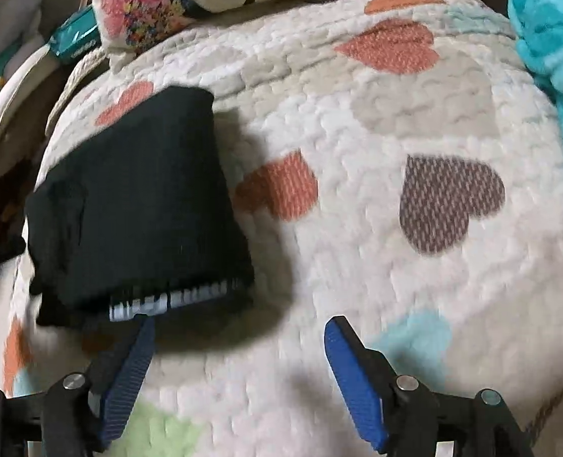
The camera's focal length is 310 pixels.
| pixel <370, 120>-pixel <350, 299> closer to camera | pixel <350, 299> |
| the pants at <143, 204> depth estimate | 162 mm |
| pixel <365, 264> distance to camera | 177 mm |
